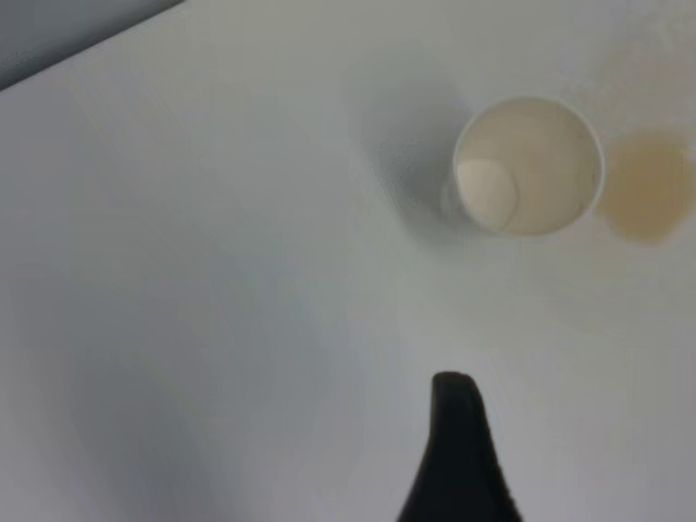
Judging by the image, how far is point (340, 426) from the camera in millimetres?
498

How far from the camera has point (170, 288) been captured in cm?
49.9

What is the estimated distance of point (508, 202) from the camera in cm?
51.2

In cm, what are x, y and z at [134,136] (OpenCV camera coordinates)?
(-16.7, -10.0, 50.5)

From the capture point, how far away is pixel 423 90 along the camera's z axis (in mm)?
520

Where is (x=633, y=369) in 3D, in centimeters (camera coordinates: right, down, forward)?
(21.2, 7.7, 51.2)

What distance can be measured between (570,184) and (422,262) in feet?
0.410

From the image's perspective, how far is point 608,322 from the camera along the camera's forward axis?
0.514 m

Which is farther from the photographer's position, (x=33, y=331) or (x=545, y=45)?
(x=545, y=45)

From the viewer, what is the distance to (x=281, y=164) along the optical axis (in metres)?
0.510

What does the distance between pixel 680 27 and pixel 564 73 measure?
10.2cm

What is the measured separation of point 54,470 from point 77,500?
1.08 inches

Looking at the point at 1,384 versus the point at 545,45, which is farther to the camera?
the point at 545,45

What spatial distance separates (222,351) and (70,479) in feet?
0.460

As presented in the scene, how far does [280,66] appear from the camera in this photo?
515 millimetres

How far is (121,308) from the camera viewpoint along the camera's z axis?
49.6cm

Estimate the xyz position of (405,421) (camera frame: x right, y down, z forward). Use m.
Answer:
(0.037, 0.115, 0.501)

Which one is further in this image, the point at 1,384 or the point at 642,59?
the point at 642,59

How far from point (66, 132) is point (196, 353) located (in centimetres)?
19.2

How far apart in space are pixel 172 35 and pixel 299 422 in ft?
1.015

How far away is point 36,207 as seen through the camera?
497 mm
